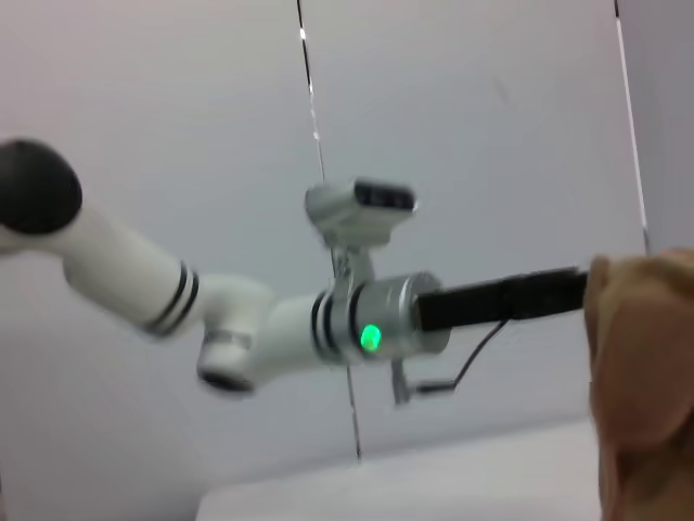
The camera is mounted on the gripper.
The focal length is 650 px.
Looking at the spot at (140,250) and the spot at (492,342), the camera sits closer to the spot at (140,250).
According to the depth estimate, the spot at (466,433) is 846 mm from the camera.
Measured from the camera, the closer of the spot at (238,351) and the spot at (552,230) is the spot at (238,351).
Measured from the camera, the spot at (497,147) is 815 mm away.
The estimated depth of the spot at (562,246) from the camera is 834 mm.
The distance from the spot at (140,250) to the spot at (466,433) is 514 mm.
